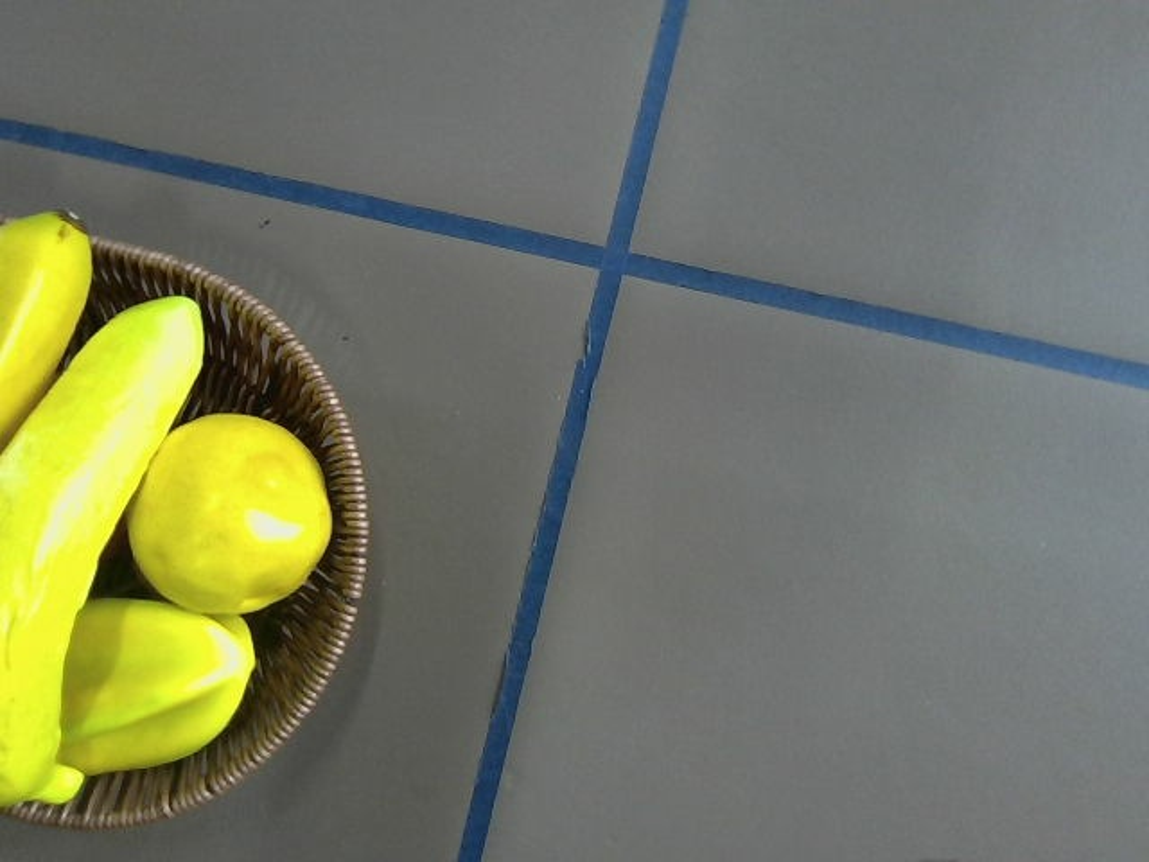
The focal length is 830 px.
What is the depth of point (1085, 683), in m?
0.34
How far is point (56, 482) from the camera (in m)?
0.27
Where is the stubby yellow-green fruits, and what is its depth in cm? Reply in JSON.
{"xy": [227, 512], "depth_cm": 29.6}
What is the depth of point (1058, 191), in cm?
35.2
